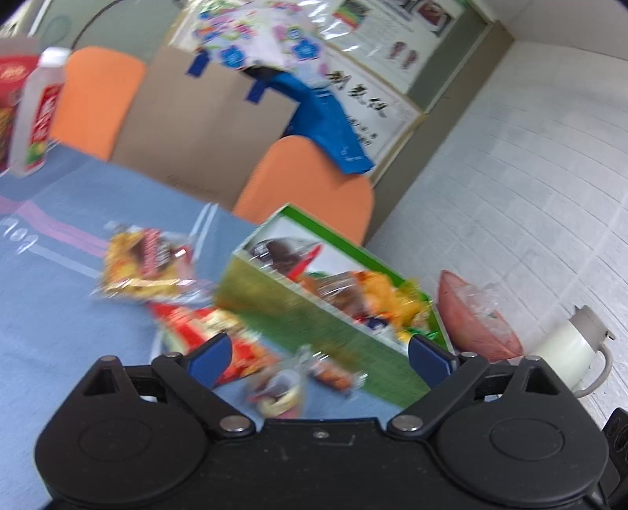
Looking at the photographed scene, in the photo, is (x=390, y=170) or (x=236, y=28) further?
(x=390, y=170)

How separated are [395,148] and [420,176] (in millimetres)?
154

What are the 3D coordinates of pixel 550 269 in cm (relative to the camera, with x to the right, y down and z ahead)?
(54.6, 0.4, 54.7)

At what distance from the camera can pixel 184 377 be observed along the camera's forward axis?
0.250 ft

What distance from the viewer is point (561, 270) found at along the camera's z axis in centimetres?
51.7

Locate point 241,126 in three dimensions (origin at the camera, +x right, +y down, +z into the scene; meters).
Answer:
(-0.210, -0.363, 0.665)

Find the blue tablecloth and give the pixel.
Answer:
[59,298]

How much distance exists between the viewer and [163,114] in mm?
569

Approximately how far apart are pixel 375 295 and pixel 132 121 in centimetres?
70.1

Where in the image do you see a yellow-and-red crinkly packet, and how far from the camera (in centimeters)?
[145,263], 21.5 centimeters

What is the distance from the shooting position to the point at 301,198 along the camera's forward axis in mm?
706

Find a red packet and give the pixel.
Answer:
(204, 326)

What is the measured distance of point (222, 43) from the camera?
539 millimetres

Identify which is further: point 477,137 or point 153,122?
point 477,137

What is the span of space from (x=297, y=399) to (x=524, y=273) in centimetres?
67.1

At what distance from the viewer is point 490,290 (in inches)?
20.57

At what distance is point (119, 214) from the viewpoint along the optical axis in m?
0.274

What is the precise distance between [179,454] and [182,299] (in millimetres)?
190

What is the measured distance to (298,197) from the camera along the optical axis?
70.3 centimetres

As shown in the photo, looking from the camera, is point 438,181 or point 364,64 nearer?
point 364,64
